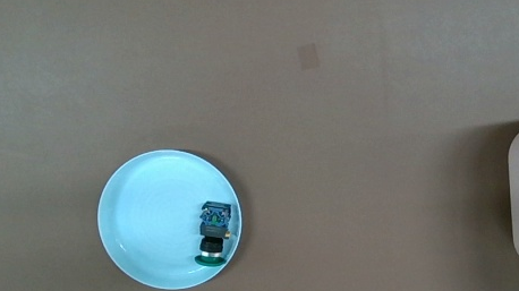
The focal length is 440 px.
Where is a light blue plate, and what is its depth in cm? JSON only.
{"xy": [154, 197], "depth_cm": 57.7}
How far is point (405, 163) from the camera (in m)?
0.577
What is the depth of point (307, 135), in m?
0.571
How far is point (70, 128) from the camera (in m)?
0.566
